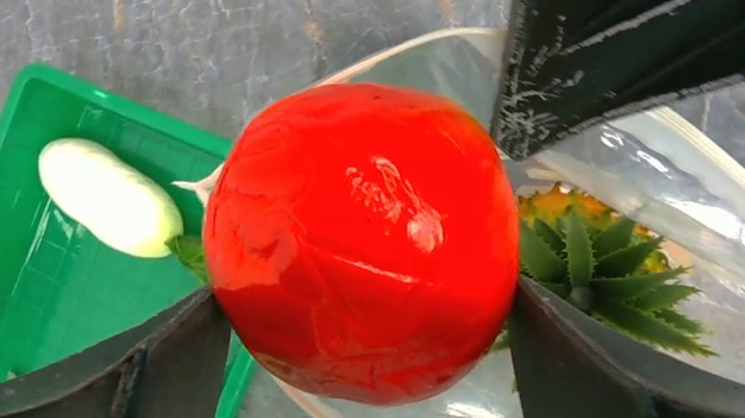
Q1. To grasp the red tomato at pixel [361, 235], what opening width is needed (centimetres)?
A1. About 7.4 centimetres.

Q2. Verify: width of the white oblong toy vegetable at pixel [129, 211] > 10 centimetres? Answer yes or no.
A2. No.

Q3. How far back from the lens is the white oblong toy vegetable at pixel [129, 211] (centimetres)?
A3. About 38.3 centimetres.

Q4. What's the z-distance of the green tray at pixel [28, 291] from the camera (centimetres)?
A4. About 44.9 centimetres.

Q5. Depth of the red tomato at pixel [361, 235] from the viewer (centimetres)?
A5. About 11.0 centimetres.

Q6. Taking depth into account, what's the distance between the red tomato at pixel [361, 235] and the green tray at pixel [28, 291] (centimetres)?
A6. About 44.5 centimetres.

